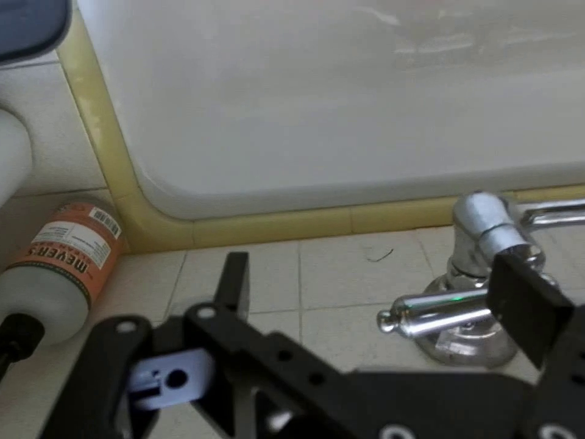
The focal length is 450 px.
**how far away is the black pump at (x=19, y=336) from the camera in this shot
I need it in centimeters.**
About 29.1 centimetres.

**how far away is pixel (x=482, y=183) from the camera in this shot
I need it in centimeters.**
About 42.2 centimetres.

**how far away is pixel (x=553, y=304) from the camera in this shot
I need it in centimeters.**
About 12.7 centimetres.

**how far away is pixel (x=280, y=265) from the camera in this shot
I need it in centimeters.**
About 39.5 centimetres.

**how far away is pixel (x=562, y=231) from the camera in this shot
I need it in centimeters.**
About 39.4 centimetres.

